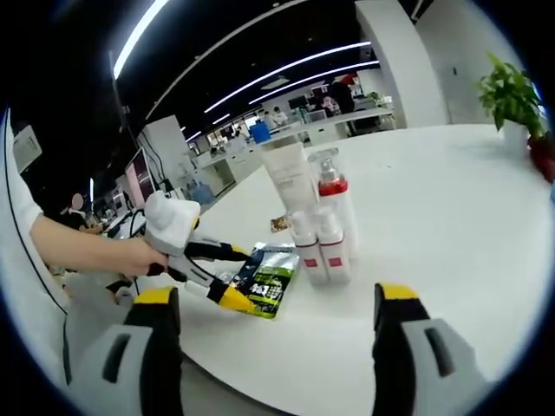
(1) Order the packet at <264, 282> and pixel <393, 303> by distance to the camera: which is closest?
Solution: Pixel <393, 303> is nearer the lens.
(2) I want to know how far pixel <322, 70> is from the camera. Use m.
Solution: That's 4.231 m.
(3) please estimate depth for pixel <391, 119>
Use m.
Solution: 1.987 m, roughly.
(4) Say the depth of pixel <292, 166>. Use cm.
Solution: About 21.7 cm.
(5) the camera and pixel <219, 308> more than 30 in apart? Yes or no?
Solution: no
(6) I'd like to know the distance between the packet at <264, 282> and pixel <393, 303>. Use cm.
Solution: I'd say 23.1 cm.
